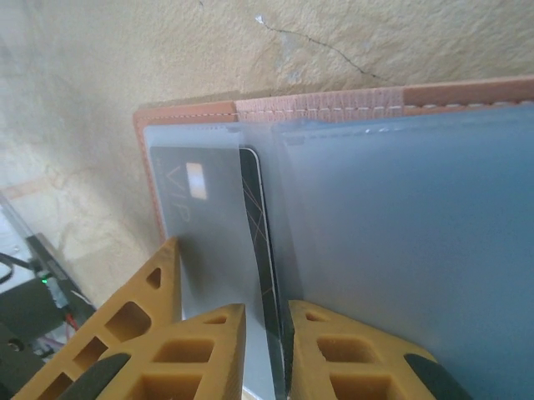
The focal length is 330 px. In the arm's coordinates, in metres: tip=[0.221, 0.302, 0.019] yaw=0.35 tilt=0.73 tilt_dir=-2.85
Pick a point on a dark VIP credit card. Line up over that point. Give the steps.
Dark VIP credit card: pixel (200, 226)
Spot straight below the gripper: (275, 309)
Offset right in the picture ≈ -0.034 m
Offset up in the picture ≈ 0.016 m
Picture right, in the arm's axes = (cos(yaw), sin(yaw)) = (cos(0.35), sin(0.35)) = (0.939, 0.343)
Picture up, in the arm's axes = (-sin(yaw), cos(yaw)) = (-0.343, 0.939)
Move = offset right × picture right + offset up × picture up = -0.034 × (0.939, 0.343) + 0.016 × (-0.343, 0.939) = (-0.037, 0.003) m
Goal = tip + move = (0.221, 0.302) + (-0.037, 0.003) = (0.184, 0.305) m
Distance to move = √((-0.037)² + 0.003²) = 0.037 m
Lined up to begin with (within 0.02 m)? 0.037 ≥ 0.02, so no
